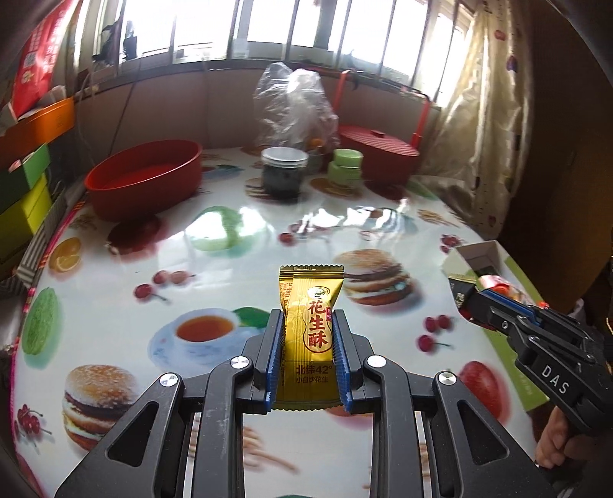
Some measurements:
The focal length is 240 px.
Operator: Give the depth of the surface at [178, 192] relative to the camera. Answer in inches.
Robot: 12in.
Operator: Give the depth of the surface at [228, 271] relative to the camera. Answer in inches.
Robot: 9in.
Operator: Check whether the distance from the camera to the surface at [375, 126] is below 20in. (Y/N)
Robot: N.
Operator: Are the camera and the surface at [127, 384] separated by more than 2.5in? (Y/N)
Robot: Y.
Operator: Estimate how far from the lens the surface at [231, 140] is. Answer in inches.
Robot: 20in.
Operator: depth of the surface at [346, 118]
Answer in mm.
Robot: 557mm.
